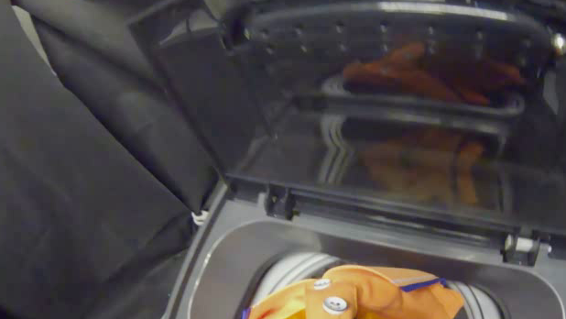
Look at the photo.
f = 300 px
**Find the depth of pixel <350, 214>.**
25.6 cm

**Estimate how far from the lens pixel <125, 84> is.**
68.5 cm

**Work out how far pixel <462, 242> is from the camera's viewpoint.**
20.0 cm

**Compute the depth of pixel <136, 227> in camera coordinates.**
98.4 cm

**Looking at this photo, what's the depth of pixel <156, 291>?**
108.2 cm

